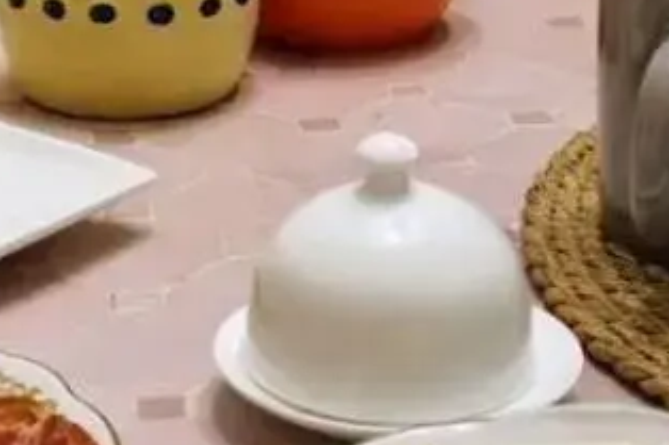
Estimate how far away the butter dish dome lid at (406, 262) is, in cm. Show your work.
Endpoints: (389, 133), (389, 425)
Physical size ≈ 9.8 cm
Size in the image = 425 - 133 = 292 px
Focal length ≈ 2520 px
Depth = focal length · physical size / size in the image = 2520 · 9.8 / 292 = 84.6 cm
